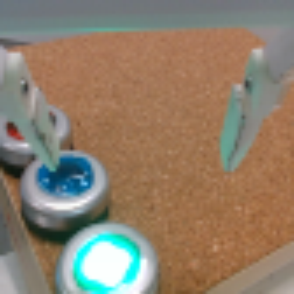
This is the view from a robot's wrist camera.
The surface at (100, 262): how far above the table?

~3.8 cm

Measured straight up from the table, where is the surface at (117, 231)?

~3.5 cm

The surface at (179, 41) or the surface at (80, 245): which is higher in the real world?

The surface at (80, 245)

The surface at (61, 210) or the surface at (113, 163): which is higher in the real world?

The surface at (61, 210)

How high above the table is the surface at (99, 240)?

~3.8 cm

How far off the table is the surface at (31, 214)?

~2.6 cm

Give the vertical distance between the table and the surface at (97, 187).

~3.8 cm

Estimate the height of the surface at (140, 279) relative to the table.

~3.6 cm

